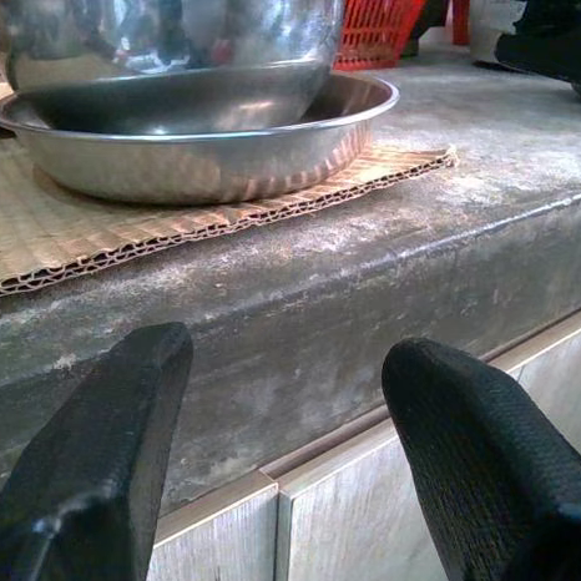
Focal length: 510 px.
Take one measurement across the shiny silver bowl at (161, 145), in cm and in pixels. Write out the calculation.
Physical size ≈ 12.6 cm
Edges: (30, 155), (369, 131)
Size in the image = √((369 − 30)² + (155 − 131)²) = 340 px
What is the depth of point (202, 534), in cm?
18.8
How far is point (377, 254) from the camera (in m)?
0.170
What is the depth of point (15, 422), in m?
0.121
